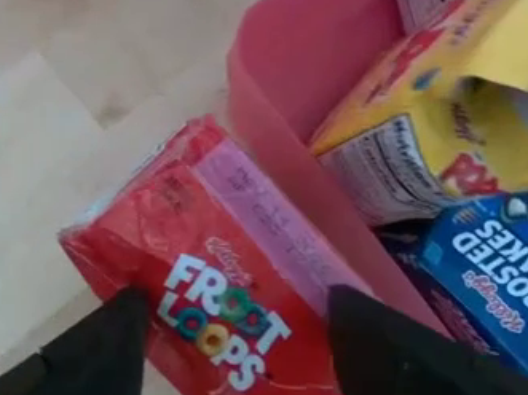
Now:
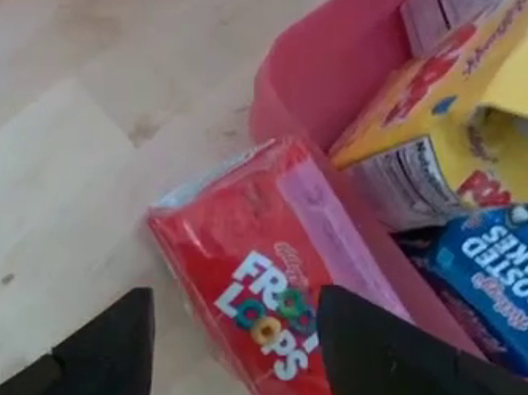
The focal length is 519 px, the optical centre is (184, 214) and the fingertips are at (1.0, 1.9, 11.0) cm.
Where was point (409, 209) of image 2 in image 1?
[391, 199]
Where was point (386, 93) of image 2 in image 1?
[372, 72]
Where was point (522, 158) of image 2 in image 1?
[513, 140]
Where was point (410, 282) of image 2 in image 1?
[392, 280]
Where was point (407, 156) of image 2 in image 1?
[385, 138]
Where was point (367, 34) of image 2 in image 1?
[357, 12]
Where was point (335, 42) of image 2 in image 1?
[320, 18]
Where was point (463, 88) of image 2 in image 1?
[447, 59]
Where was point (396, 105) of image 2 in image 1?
[378, 84]
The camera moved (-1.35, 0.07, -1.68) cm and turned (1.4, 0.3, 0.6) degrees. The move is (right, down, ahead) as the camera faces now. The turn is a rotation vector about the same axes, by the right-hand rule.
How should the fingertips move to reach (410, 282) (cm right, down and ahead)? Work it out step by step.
Same point in image 1: (392, 280)
Lens distortion: small
Without the rotation = (392, 280) rotated by (-1.4, -0.3, -0.6) degrees = (390, 291)
Disparity in x = 390 − 410 = -20 px
Pixels from centre = 390 − 184 = 206 px
Depth = (focal length × move right − pixels from centre × move ahead) ÷ disparity = (519 × (-1.35) − 206 × (-1.68)) ÷ (-20) = (-700.65 − (-346.08)) ÷ (-20) = -354.57 ÷ (-20) = 17.7 cm
Right of the camera = (x − centre x) × depth ÷ focal length = (410 − 184) × 17.7 ÷ 519 = 7.7 cm
Down from the camera = (y − centre y) × depth ÷ focal length = (282 − 214) × 17.7 ÷ 519 = 2.3 cm
Offset = (right, down, depth) − fingertips = (7.7, 2.3, 17.7) − (1.0, 1.9, 11.0) = (6.7, 0.4, 6.7) cm
If I closed now, would that point be between the fingertips? no
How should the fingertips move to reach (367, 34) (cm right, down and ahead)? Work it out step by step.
Same point in image 1: (357, 12)
Lens distortion: small
Without the rotation = (357, 12) rotated by (-1.4, -0.3, -0.6) degrees = (350, 25)
Disparity in x = 350 − 367 = -17 px
Pixels from centre = 350 − 184 = 166 px
Depth = (focal length × move right − pixels from centre × move ahead) ÷ disparity = (519 × (-1.35) − 166 × (-1.68)) ÷ (-17) = (-700.65 − (-278.88)) ÷ (-17) = -421.77 ÷ (-17) = 24.8 cm
Right of the camera = (x − centre x) × depth ÷ focal length = (367 − 184) × 24.8 ÷ 519 = 8.7 cm
Down from the camera = (y − centre y) × depth ÷ focal length = (34 − 214) × 24.8 ÷ 519 = -8.6 cm
Offset = (right, down, depth) − fingertips = (8.7, -8.6, 24.8) − (1.0, 1.9, 11.0) = (7.7, -10.5, 13.8) cm
If I closed now, would that point be between the fingertips? no
